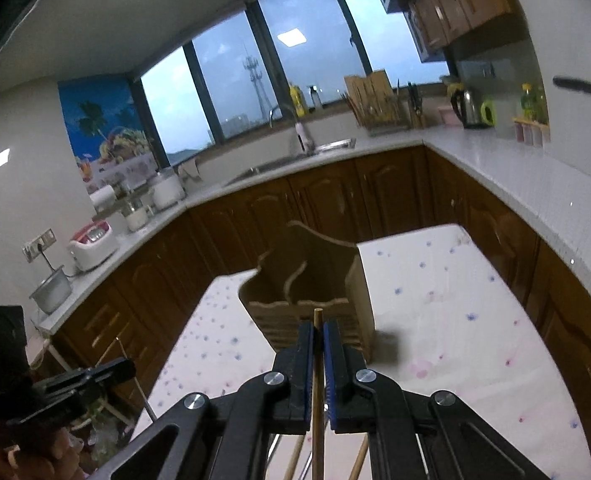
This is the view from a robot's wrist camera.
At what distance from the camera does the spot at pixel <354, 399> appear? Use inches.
2.6 inches
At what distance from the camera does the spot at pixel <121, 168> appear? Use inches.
63.8 inches
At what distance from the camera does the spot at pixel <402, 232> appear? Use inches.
46.2 inches
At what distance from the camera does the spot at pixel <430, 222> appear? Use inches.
43.8 inches
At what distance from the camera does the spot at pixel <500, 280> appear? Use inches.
11.8 inches
